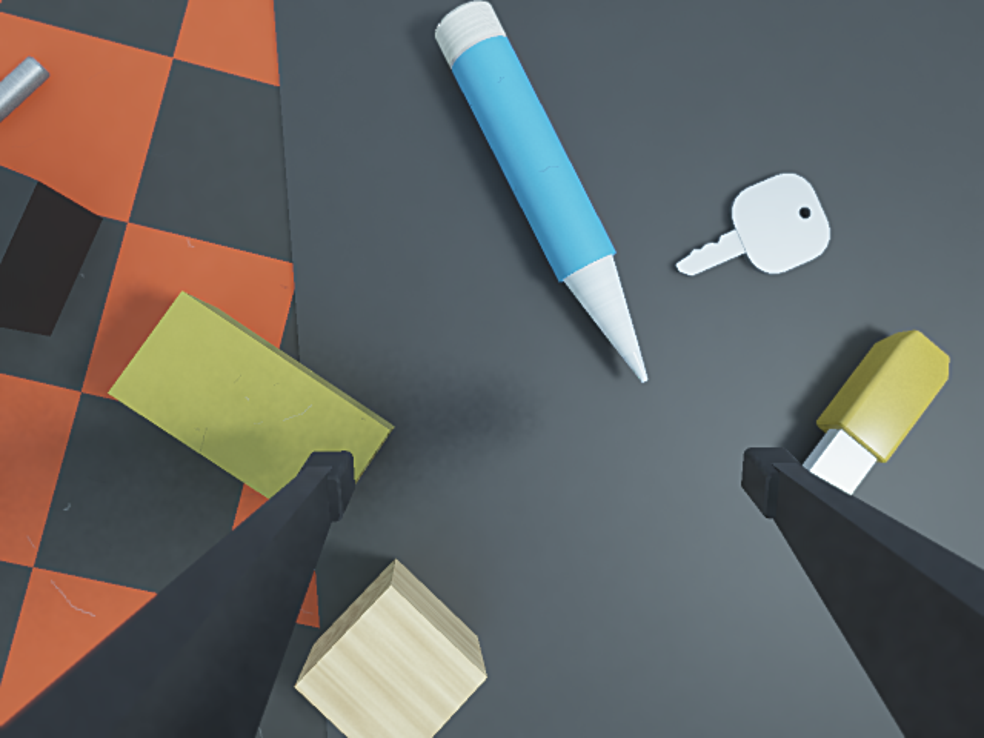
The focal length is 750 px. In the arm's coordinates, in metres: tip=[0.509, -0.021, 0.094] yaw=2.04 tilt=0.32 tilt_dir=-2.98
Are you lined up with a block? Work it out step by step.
Block: at (392, 661)
Spot straight below the gripper: (510, 450)
Offset right in the image ≈ -0.034 m
Offset up in the image ≈ -0.049 m
Image right, in the arm's axes = (cos(yaw), sin(yaw)) = (cos(2.04), sin(2.04)) = (-0.452, 0.892)
Image up, in the arm's axes = (-sin(yaw), cos(yaw)) = (-0.892, -0.452)
Move = offset right * image right + offset up * image up = -0.034 * (-0.452, 0.892) + (-0.049) * (-0.892, -0.452) = (0.059, -0.008) m
Goal = tip + move = (0.509, -0.021) + (0.059, -0.008) = (0.568, -0.029) m
Distance to move = sqrt(0.059^2 + (-0.008)^2) = 0.060 m
Lined up (within 0.02 m)? 0.060 >= 0.02, so no
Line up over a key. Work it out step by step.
Key: at (767, 229)
Spot straight below the gripper: (510, 450)
Offset right in the image ≈ 0.080 m
Offset up in the image ≈ 0.066 m
Image right, in the arm's axes = (cos(yaw), sin(yaw)) = (cos(2.04), sin(2.04)) = (-0.452, 0.892)
Image up, in the arm's axes = (-sin(yaw), cos(yaw)) = (-0.892, -0.452)
Move = offset right * image right + offset up * image up = 0.080 * (-0.452, 0.892) + 0.066 * (-0.892, -0.452) = (-0.095, 0.042) m
Goal = tip + move = (0.509, -0.021) + (-0.095, 0.042) = (0.414, 0.021) m
Distance to move = sqrt((-0.095)^2 + 0.042^2) = 0.104 m
Already lined up (within 0.02 m)? 0.104 >= 0.02, so no
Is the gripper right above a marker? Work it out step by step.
Marker: at (537, 169)
Spot straight below the gripper: (510, 450)
Offset right in the image ≈ 0.006 m
Offset up in the image ≈ 0.079 m
Image right, in the arm's axes = (cos(yaw), sin(yaw)) = (cos(2.04), sin(2.04)) = (-0.452, 0.892)
Image up, in the arm's axes = (-sin(yaw), cos(yaw)) = (-0.892, -0.452)
Move = offset right * image right + offset up * image up = 0.006 * (-0.452, 0.892) + 0.079 * (-0.892, -0.452) = (-0.073, -0.030) m
Goal = tip + move = (0.509, -0.021) + (-0.073, -0.030) = (0.436, -0.051) m
Distance to move = sqrt((-0.073)^2 + (-0.030)^2) = 0.079 m
Lined up (within 0.02 m)? 0.079 >= 0.02, so no
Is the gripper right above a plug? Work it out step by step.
Plug: at (877, 408)
Spot straight below the gripper: (510, 450)
Offset right in the image ≈ 0.105 m
Offset up in the image ≈ 0.011 m
Image right, in the arm's axes = (cos(yaw), sin(yaw)) = (cos(2.04), sin(2.04)) = (-0.452, 0.892)
Image up, in the arm's axes = (-sin(yaw), cos(yaw)) = (-0.892, -0.452)
Move = offset right * image right + offset up * image up = 0.105 * (-0.452, 0.892) + 0.011 * (-0.892, -0.452) = (-0.057, 0.089) m
Goal = tip + move = (0.509, -0.021) + (-0.057, 0.089) = (0.452, 0.068) m
Distance to move = sqrt((-0.057)^2 + 0.089^2) = 0.106 m
Lined up (within 0.02 m)? 0.106 >= 0.02, so no
